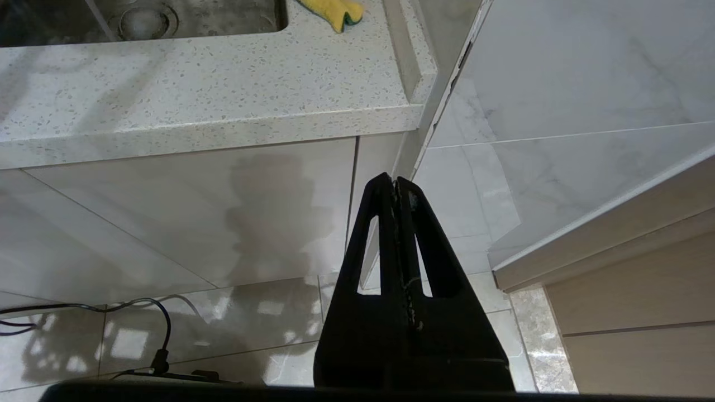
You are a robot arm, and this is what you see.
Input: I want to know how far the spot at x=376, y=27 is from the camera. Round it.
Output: About 35 centimeters.
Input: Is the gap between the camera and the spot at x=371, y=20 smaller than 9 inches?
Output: No.
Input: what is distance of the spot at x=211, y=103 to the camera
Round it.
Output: About 29 centimeters.
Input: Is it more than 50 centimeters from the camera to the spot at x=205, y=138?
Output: No.
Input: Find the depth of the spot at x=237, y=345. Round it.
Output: About 95 centimeters.
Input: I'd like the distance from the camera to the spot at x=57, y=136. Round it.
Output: About 27 centimeters.
